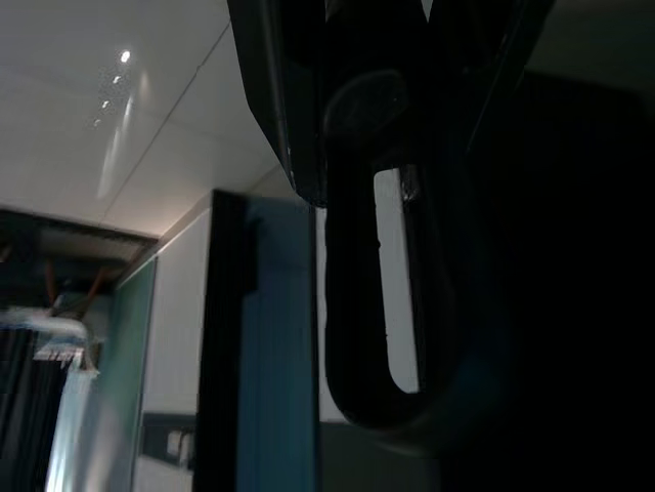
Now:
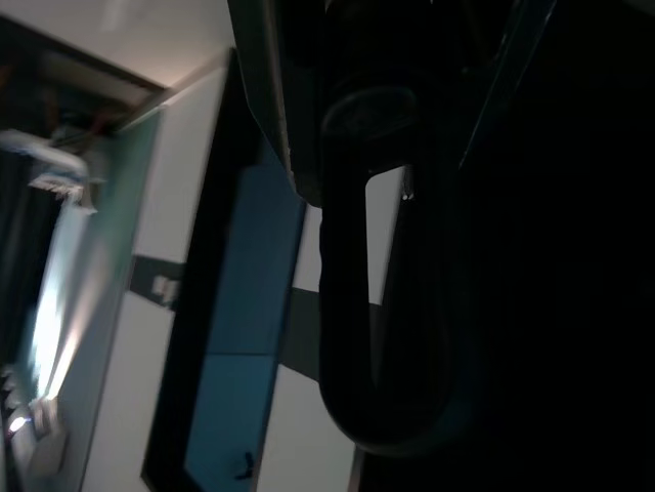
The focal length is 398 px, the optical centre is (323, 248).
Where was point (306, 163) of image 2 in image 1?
on the gripper
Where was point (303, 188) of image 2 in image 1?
on the gripper
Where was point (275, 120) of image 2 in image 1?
on the gripper
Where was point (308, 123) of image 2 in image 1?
on the gripper
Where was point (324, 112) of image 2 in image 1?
on the gripper
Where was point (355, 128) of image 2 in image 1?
on the gripper
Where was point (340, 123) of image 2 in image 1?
on the gripper
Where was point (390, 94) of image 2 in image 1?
on the gripper
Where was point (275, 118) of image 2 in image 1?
on the gripper
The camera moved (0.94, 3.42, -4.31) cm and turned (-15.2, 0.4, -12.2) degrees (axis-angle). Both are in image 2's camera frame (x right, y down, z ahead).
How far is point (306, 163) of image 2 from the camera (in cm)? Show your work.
In image 1: it moves with the camera, so can't triangulate
Depth by eye ~ 7.4 cm
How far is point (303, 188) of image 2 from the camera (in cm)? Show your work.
In image 1: it moves with the camera, so can't triangulate
Depth by eye ~ 8.1 cm
